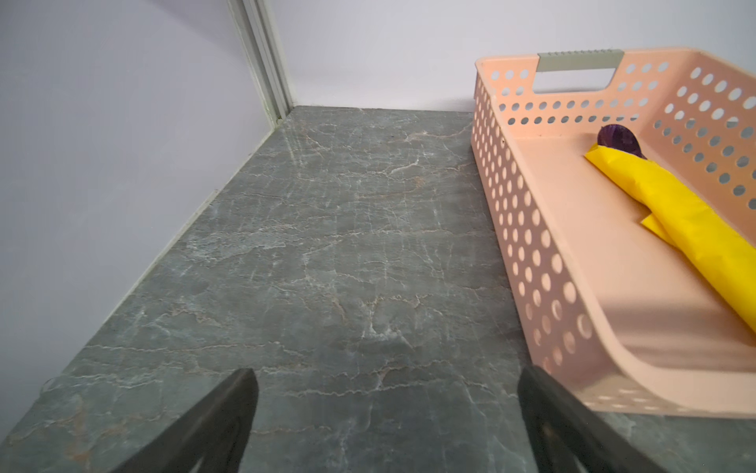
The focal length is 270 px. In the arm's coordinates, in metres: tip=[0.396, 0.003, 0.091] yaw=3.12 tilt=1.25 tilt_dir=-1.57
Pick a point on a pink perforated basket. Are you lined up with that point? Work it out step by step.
Pink perforated basket: at (634, 332)
Where the gripper would land if lowered straight down: (389, 434)
Gap right in the image ≈ 0.160 m
Gap up in the image ≈ 0.046 m
Image right, in the arm's axes = (cos(yaw), sin(yaw)) = (cos(3.12), sin(3.12)) = (-1.000, 0.022)
Image up, in the arm's axes = (-sin(yaw), cos(yaw)) = (-0.022, -1.000)
Move = gap right * image right + gap up * image up = 0.160 * (-1.000, 0.022) + 0.046 * (-0.022, -1.000) = (-0.161, -0.042) m
Goal = tip + move = (0.396, 0.003) + (-0.161, -0.042) = (0.235, -0.039) m
Distance to move = sqrt((-0.161)^2 + (-0.042)^2) = 0.166 m
Lined up (within 0.02 m)? 0.166 >= 0.02, so no
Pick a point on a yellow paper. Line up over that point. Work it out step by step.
Yellow paper: at (683, 220)
Where the gripper would land if lowered straight down: (389, 434)
Gap right in the image ≈ 0.229 m
Gap up in the image ≈ 0.116 m
Image right, in the arm's axes = (cos(yaw), sin(yaw)) = (cos(3.12), sin(3.12)) = (-1.000, 0.022)
Image up, in the arm's axes = (-sin(yaw), cos(yaw)) = (-0.022, -1.000)
Move = gap right * image right + gap up * image up = 0.229 * (-1.000, 0.022) + 0.116 * (-0.022, -1.000) = (-0.232, -0.111) m
Goal = tip + move = (0.396, 0.003) + (-0.232, -0.111) = (0.164, -0.108) m
Distance to move = sqrt((-0.232)^2 + (-0.111)^2) = 0.257 m
Lined up already (within 0.02 m)? 0.257 >= 0.02, so no
